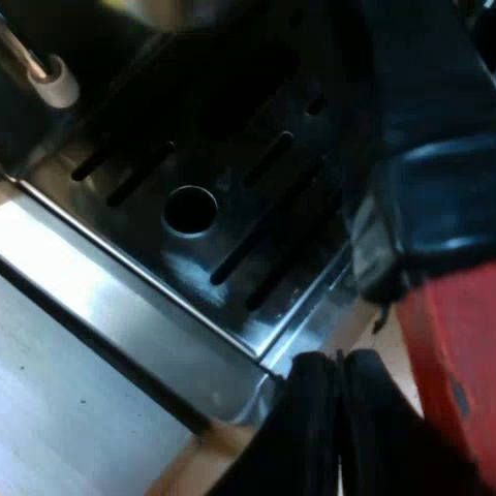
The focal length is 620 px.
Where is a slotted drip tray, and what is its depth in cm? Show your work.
Pixel: (204, 178)
Opposite edges: (139, 85), (324, 291)
Size in the image = √((324 − 139)² + (291 − 85)²) = 277 px
True size ≈ 10.7 cm
Distance from the camera = focal length × true size ÷ size in the image = 620 × 10.7 ÷ 277 = 23.9 cm
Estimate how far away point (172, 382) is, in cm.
20.6
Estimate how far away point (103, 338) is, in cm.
21.2
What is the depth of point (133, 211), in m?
0.225
